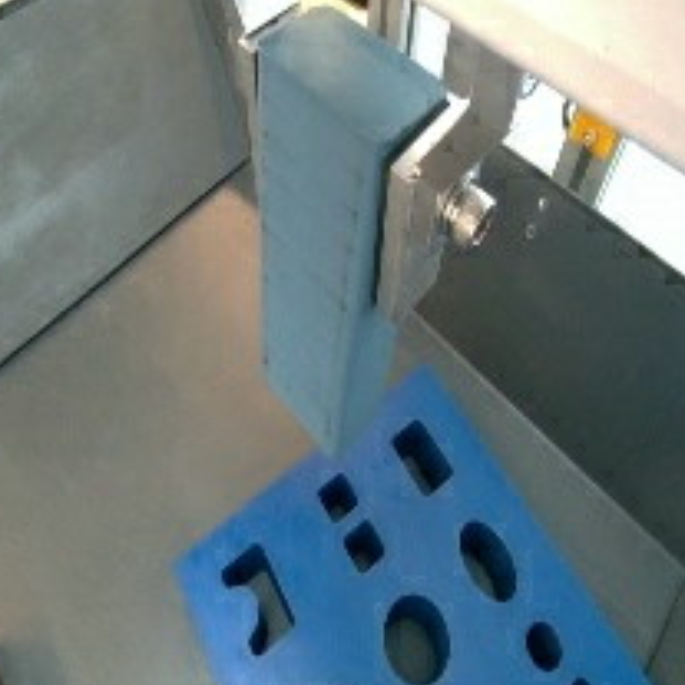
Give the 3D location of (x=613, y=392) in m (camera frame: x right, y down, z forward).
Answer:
(0.208, 0.029, 0.408)

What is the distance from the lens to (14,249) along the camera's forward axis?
1.550 feet

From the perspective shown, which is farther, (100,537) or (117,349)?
(117,349)

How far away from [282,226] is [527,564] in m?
0.303

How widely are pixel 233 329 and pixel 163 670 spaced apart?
233 mm

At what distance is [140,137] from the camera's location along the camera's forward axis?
534mm

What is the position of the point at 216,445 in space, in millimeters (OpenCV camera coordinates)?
(-111, 68, 449)

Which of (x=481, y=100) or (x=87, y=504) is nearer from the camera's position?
(x=481, y=100)

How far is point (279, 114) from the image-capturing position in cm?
12.3

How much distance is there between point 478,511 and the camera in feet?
1.252

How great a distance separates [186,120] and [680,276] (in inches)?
18.65

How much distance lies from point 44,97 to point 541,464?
1.726 feet

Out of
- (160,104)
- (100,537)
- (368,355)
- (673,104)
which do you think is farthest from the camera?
(160,104)

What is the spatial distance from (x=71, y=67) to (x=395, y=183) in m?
0.504

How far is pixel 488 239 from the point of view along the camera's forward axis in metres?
0.428

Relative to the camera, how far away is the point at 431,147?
109 millimetres

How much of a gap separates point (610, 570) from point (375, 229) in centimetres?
39.1

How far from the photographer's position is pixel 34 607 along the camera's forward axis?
15.10 inches

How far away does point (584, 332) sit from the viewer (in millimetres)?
406

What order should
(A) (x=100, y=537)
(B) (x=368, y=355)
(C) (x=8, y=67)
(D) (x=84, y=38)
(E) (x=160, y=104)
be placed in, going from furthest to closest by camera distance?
1. (E) (x=160, y=104)
2. (D) (x=84, y=38)
3. (C) (x=8, y=67)
4. (A) (x=100, y=537)
5. (B) (x=368, y=355)

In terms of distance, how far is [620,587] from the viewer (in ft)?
1.356

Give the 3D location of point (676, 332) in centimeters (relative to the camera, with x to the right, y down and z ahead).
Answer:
(22.3, -0.5, 35.7)
